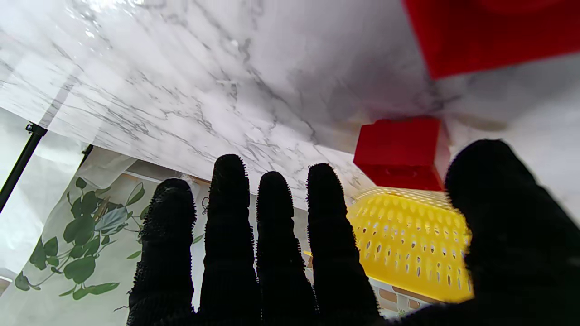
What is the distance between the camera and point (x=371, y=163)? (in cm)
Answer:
10.5 cm
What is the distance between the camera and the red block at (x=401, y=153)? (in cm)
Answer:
9.8 cm
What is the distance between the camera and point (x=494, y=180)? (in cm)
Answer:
6.2 cm
